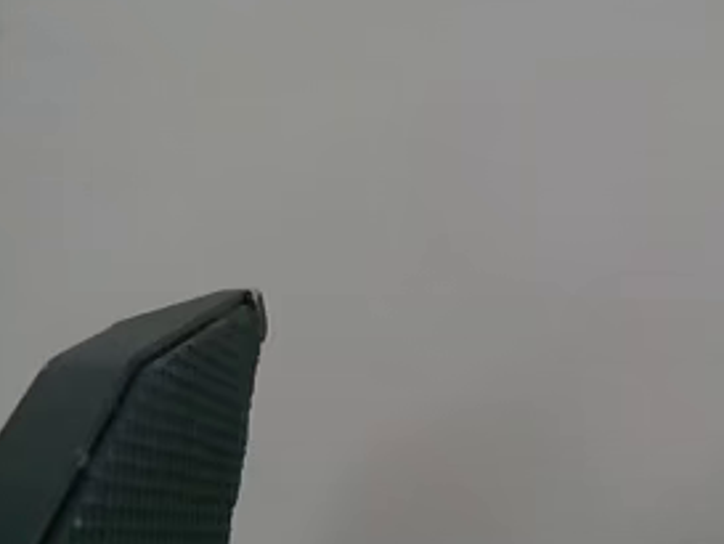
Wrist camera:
**Question:** Tell me the distance from the viewpoint to the surface at 33,463.
**Answer:** 7.2 cm

**Question:** Tell me the distance from the viewpoint to the surface at 110,540.
**Answer:** 7.1 cm

**Question:** Tell me the distance from the viewpoint to the surface at 216,532.
**Answer:** 9.2 cm

**Question:** Tell me the distance from the viewpoint to the surface at 210,394.
**Answer:** 9.2 cm

**Question:** Tell me the distance from the viewpoint to the surface at 152,486.
**Answer:** 7.8 cm

**Question:** Tell me the distance from the viewpoint to the surface at 11,518.
**Answer:** 6.7 cm

